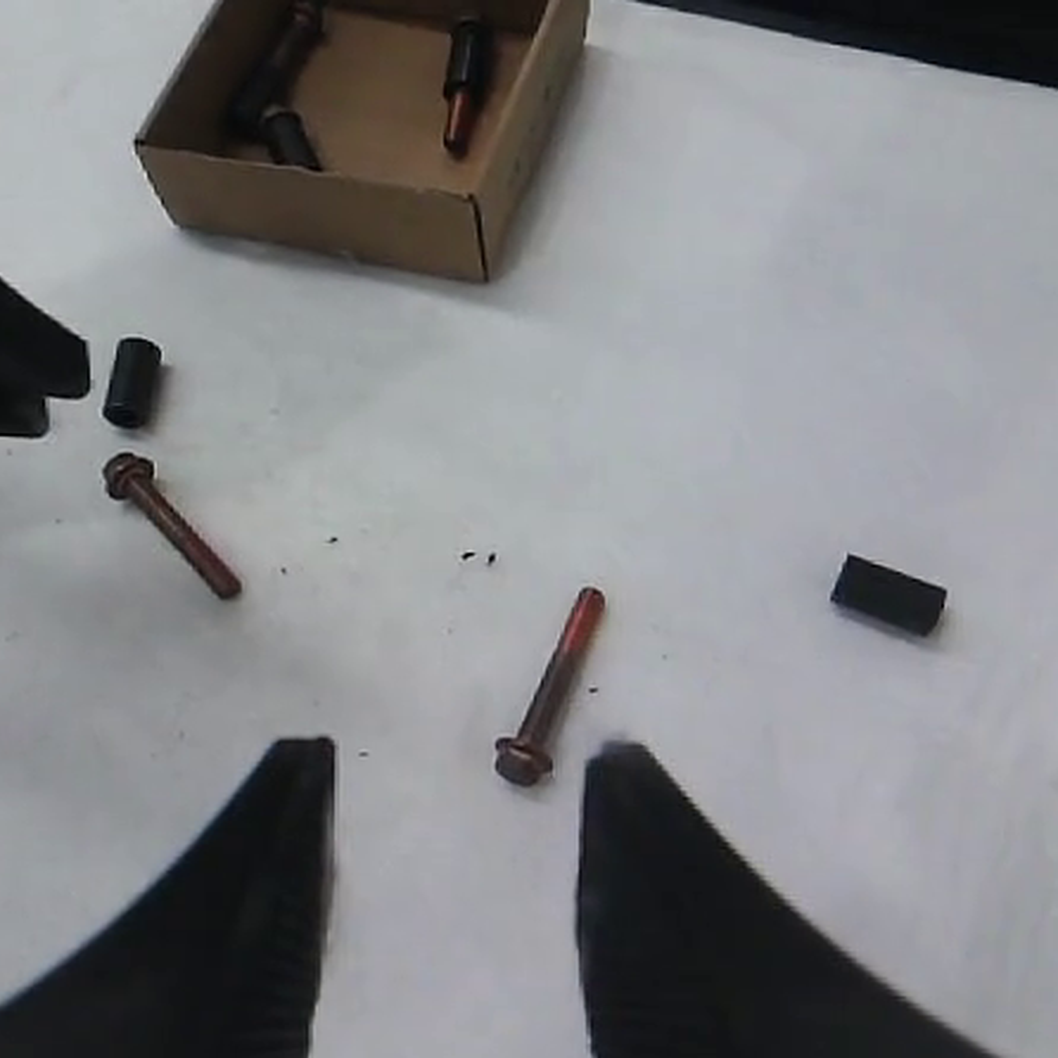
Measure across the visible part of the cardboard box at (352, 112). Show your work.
Real span ~ 16.4 cm
Edges: (166, 83), (545, 144)
Apparent span = sqrt((545 - 166)**2 + (144 - 83)**2) = 384 px
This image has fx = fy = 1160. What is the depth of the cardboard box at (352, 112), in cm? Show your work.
Depth = focal length * real span / apparent span = 1160 * 16.4 / 384 = 49.5 cm
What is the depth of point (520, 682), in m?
0.408
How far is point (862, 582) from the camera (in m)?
0.400
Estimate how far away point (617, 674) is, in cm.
40.5
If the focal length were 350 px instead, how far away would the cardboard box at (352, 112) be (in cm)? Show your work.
Depth = focal length * real span / apparent span = 350 * 16.4 / 384 = 14.9 cm
